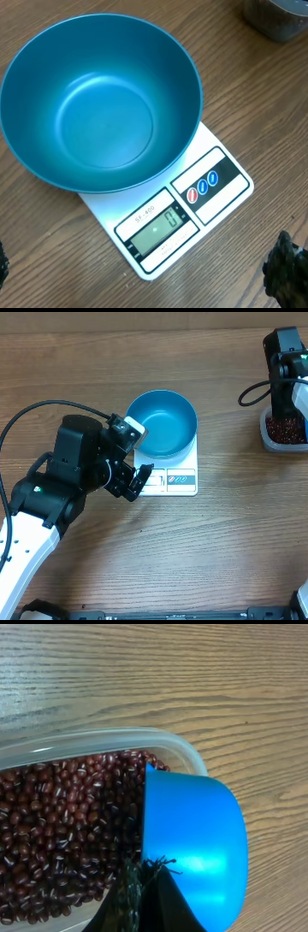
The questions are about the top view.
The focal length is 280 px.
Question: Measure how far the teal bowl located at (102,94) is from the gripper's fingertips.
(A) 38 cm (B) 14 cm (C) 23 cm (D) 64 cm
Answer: C

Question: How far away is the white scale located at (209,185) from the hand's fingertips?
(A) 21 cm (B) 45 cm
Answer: A

